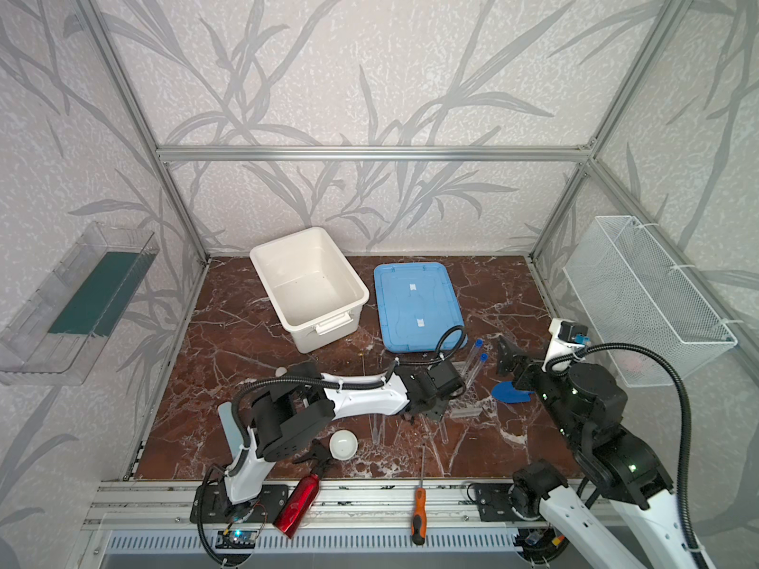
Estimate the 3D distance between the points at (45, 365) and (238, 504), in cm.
43.8
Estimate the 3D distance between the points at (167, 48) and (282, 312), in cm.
65.3
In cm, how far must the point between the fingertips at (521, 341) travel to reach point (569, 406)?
20.0
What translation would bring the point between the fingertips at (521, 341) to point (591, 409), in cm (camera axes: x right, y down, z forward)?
-0.5, 6.0, -21.2
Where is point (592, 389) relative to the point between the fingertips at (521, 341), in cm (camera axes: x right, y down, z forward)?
-1.0, 3.0, -22.1
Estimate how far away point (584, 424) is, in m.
0.488
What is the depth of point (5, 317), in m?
0.574
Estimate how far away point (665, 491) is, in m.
0.450
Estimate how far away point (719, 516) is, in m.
0.662
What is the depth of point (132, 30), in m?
0.755
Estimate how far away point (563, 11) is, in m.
0.746
